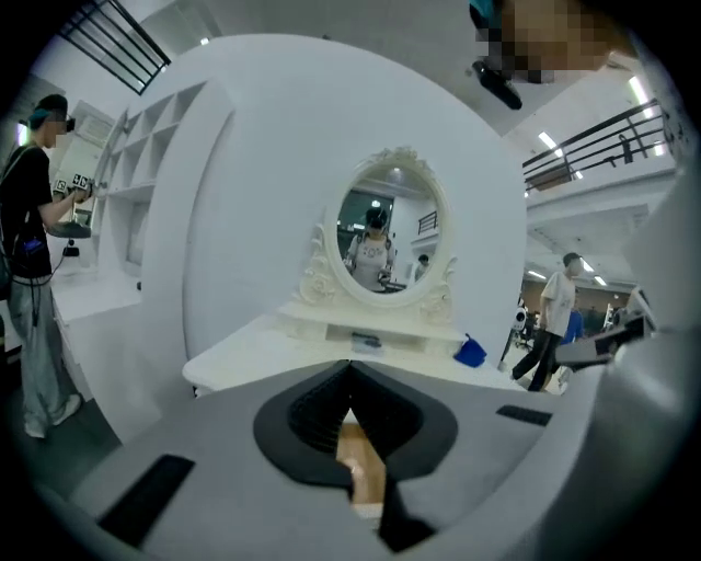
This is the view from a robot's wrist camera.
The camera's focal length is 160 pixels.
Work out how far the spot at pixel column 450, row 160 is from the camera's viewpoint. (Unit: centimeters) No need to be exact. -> 65
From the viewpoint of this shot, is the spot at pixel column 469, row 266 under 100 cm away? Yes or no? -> yes
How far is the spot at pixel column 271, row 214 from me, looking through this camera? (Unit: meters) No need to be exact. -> 0.65
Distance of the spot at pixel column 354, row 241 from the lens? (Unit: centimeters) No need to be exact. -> 67
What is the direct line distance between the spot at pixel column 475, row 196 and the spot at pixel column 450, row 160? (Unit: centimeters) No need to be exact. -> 22
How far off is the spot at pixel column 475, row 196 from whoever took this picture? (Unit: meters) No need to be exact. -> 0.67
